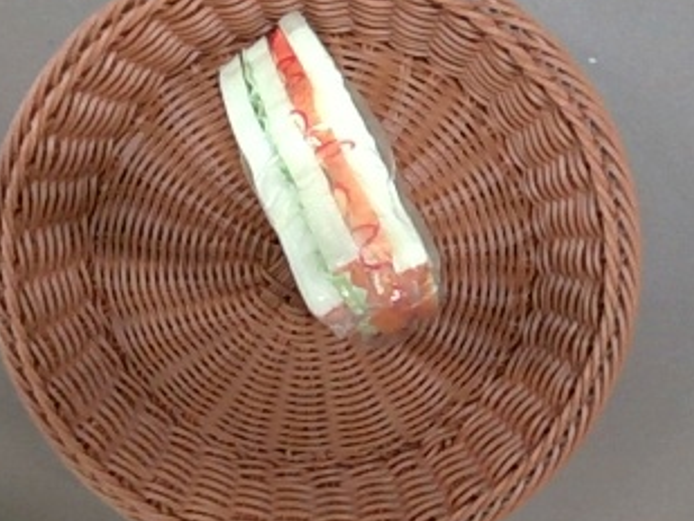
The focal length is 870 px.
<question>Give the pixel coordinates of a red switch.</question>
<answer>I don't see any red switch in this image.</answer>
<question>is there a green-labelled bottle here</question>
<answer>no</answer>
